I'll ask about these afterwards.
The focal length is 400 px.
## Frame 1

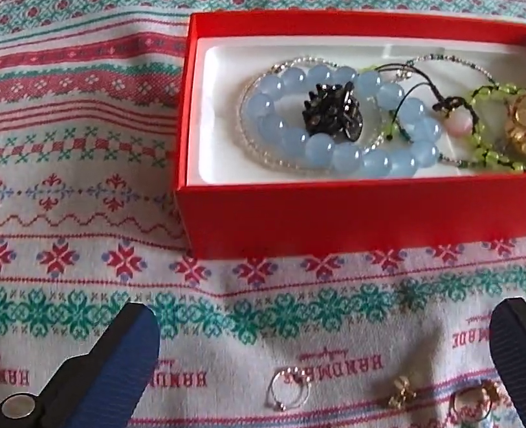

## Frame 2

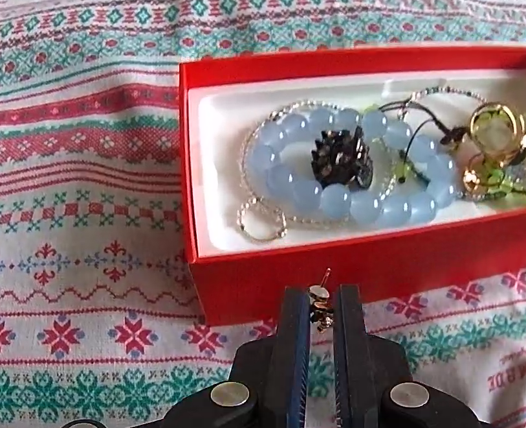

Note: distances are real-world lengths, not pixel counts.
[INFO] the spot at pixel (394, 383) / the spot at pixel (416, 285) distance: 11.0 cm
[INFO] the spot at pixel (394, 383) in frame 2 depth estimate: 8.5 cm
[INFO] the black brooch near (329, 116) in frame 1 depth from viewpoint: 18.4 cm
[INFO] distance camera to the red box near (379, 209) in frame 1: 17.4 cm
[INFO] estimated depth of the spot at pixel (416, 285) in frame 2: 18.8 cm
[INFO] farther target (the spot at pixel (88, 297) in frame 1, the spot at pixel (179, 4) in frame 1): the spot at pixel (179, 4) in frame 1
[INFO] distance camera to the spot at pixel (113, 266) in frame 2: 18.7 cm
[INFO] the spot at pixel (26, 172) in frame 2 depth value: 20.9 cm
